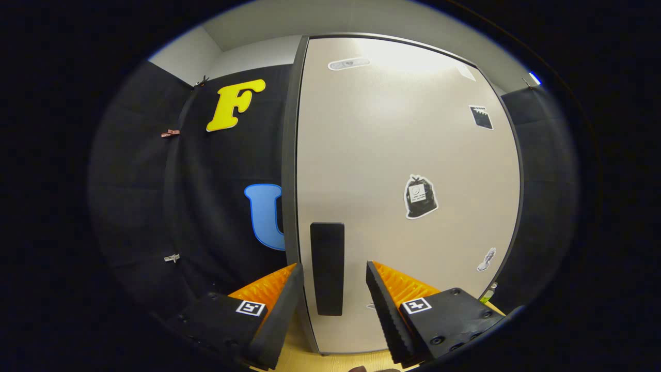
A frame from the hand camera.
pixel [237, 166] distance from lens (cm): 63.8
pixel [197, 250] distance from lens (cm): 59.8
pixel [206, 109] distance from lens (cm): 58.8
